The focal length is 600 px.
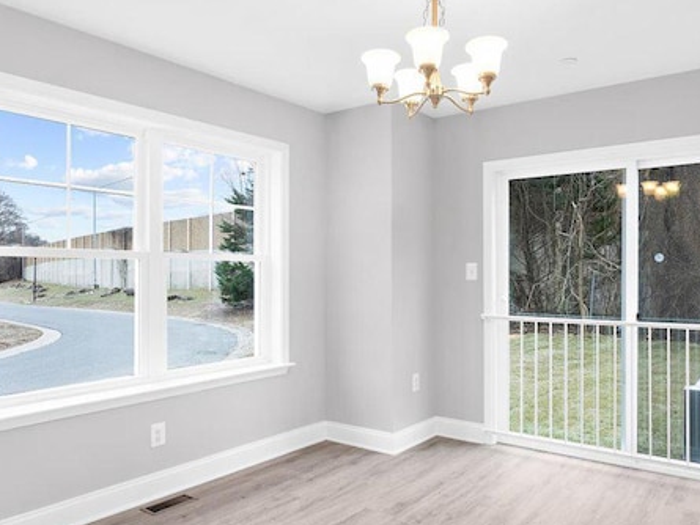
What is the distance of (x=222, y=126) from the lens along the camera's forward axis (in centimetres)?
376

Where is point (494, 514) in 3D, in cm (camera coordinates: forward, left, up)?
(306, -75, -131)

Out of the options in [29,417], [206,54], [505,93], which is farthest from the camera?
[505,93]

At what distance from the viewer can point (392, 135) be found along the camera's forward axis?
418 cm

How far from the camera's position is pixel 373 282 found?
4.21 metres

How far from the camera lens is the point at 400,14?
9.27 ft

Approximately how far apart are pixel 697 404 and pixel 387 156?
2.54 meters

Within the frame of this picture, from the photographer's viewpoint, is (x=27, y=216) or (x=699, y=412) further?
(x=699, y=412)

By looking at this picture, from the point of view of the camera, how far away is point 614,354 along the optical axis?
12.9 ft

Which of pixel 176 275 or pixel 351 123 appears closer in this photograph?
pixel 176 275

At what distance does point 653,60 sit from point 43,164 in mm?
3299

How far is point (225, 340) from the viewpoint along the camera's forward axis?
392 centimetres

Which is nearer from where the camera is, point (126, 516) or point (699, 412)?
point (126, 516)

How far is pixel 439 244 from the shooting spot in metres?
4.58

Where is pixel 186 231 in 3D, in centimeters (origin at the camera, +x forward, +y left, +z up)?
(368, 99, 18)

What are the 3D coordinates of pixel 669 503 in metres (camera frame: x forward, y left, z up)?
(3.16, -1.72, -1.30)

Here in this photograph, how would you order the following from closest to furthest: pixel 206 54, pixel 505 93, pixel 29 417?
pixel 29 417
pixel 206 54
pixel 505 93

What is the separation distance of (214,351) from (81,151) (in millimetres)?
1419

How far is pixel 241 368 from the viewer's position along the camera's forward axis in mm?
3949

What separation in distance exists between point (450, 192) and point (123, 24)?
98.3 inches

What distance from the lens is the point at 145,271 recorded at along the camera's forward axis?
3411mm

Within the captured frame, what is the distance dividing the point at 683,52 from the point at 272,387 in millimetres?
3150

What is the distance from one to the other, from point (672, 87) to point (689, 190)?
0.63 m
